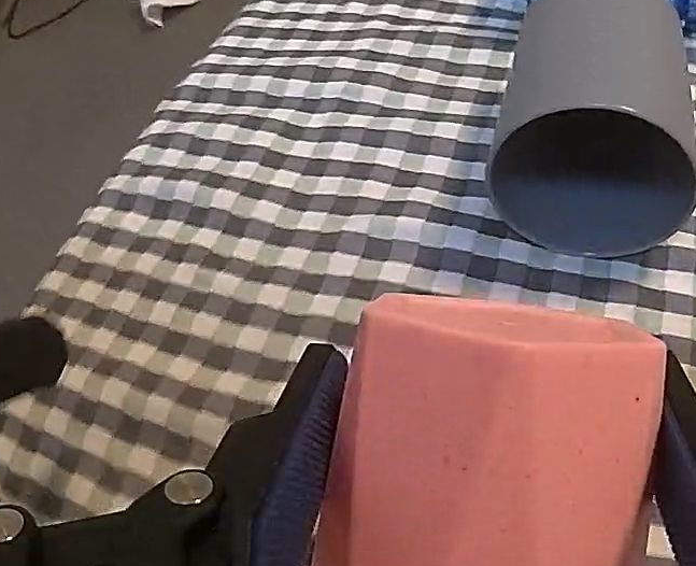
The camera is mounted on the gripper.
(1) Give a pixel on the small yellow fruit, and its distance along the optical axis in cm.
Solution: I can't spot any small yellow fruit.
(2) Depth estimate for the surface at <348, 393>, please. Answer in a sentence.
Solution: I'd say 10 cm.
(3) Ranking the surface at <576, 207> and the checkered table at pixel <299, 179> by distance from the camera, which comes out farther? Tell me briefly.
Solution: the checkered table at pixel <299, 179>
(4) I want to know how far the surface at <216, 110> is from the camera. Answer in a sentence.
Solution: I'd say 32 cm.
